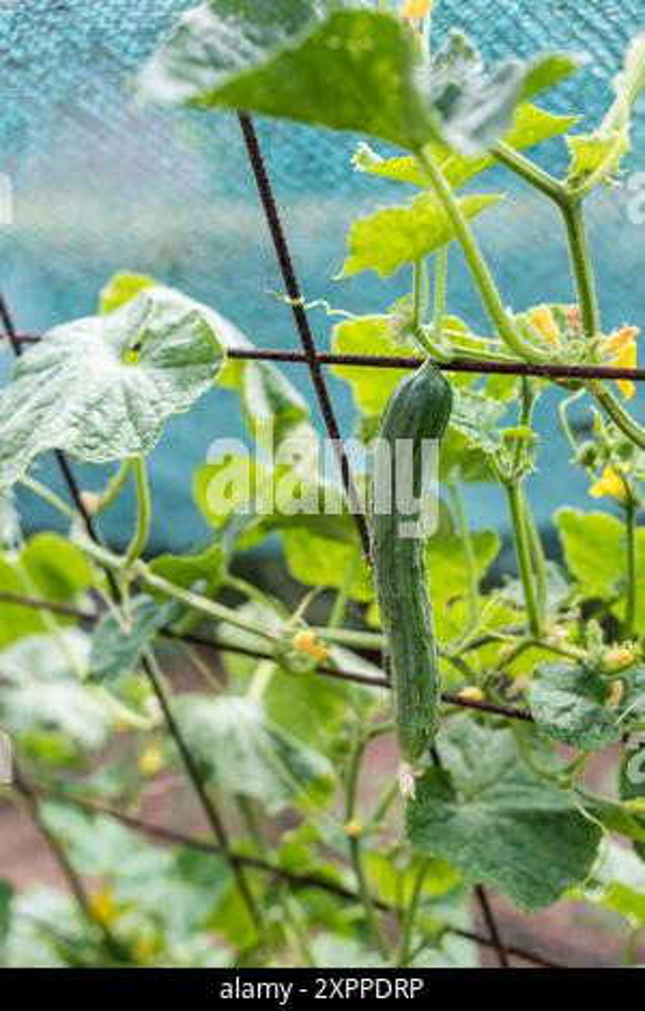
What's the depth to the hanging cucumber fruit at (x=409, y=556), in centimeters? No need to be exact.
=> 96 cm
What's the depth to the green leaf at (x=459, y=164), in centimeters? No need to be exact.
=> 96 cm
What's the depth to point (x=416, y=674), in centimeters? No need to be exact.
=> 97 cm
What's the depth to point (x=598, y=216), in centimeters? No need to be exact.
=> 123 cm
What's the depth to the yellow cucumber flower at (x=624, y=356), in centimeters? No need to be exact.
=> 99 cm
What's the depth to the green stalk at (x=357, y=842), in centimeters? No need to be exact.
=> 133 cm
